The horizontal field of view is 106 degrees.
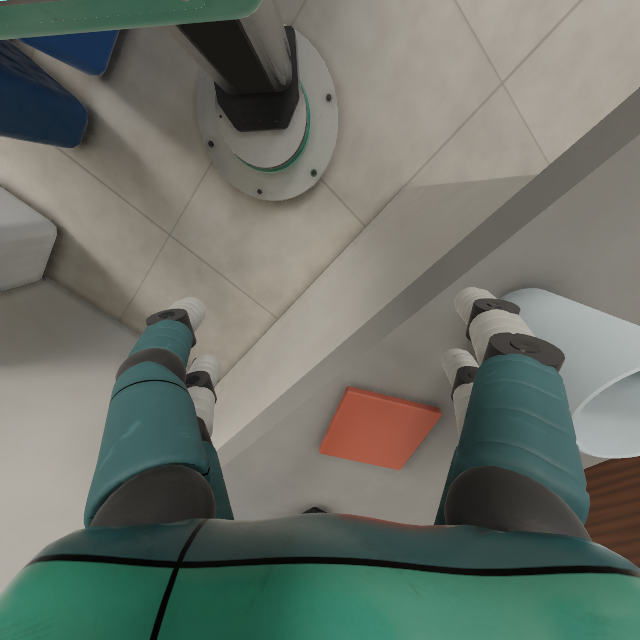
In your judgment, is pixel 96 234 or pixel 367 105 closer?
pixel 367 105

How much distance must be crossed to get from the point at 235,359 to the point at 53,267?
93.9cm

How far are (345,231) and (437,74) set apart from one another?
55.7cm

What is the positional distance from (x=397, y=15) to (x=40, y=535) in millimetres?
1842

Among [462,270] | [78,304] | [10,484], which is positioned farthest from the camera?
[78,304]

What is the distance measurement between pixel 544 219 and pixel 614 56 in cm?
116.3

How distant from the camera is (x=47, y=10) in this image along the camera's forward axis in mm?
91

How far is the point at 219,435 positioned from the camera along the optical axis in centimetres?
70.5

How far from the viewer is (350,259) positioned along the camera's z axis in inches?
33.21

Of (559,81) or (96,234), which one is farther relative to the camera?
(96,234)

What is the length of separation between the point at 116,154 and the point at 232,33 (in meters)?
0.779

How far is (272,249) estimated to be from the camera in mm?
1055

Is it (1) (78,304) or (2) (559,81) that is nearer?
(2) (559,81)

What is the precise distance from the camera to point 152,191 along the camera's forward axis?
0.965 metres

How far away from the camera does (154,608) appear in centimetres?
2.4

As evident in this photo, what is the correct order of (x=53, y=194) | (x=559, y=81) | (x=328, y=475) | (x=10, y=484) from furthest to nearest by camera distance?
(x=53, y=194) > (x=559, y=81) > (x=10, y=484) > (x=328, y=475)

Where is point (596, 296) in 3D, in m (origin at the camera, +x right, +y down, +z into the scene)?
(0.277, -0.024, 0.239)

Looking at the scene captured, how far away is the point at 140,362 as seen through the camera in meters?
0.072

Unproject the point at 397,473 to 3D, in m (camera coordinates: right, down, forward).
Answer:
(0.126, 0.249, 0.387)

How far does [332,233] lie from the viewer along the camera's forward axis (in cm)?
101.6

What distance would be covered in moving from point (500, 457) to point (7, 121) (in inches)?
48.49

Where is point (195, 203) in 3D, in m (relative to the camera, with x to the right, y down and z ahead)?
(-0.511, -0.478, 0.980)

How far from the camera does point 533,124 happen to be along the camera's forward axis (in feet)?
2.718
